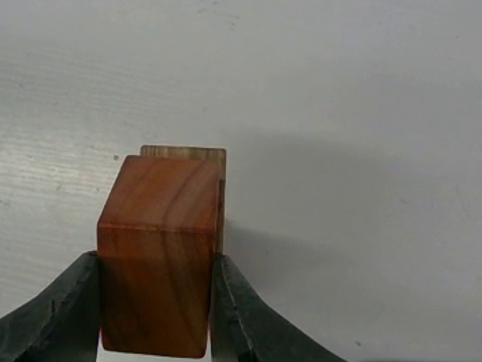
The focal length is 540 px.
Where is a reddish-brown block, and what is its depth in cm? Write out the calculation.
Position in the image: (160, 252)
Edges: (97, 245), (213, 254)
Apparent span = sqrt((213 - 97)^2 + (254 - 245)^2) = 116 px
Actual span ≈ 3.0 cm
Distance = focal length * actual span / apparent span = 540 * 3.0 / 116 = 14.0 cm
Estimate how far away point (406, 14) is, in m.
0.342
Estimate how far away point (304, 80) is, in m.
0.339
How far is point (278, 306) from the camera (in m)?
0.323
